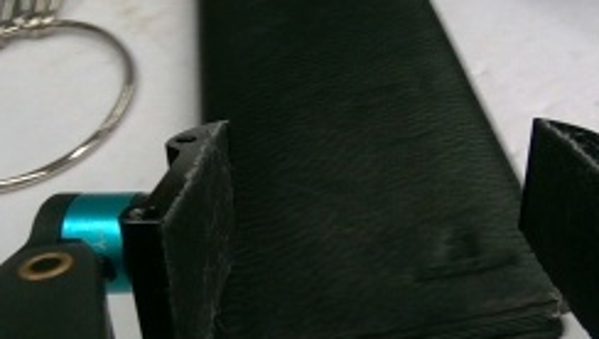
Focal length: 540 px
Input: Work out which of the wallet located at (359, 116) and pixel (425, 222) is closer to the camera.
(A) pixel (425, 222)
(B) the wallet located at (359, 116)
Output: (A) pixel (425, 222)
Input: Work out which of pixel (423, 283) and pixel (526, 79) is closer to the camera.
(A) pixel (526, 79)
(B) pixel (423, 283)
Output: (B) pixel (423, 283)
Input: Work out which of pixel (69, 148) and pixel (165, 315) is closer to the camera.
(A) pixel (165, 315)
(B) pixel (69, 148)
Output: (A) pixel (165, 315)
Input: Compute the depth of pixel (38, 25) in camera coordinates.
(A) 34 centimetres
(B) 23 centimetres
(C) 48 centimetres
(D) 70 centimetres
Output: (B) 23 centimetres
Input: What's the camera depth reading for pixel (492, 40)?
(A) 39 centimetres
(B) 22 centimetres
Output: (B) 22 centimetres
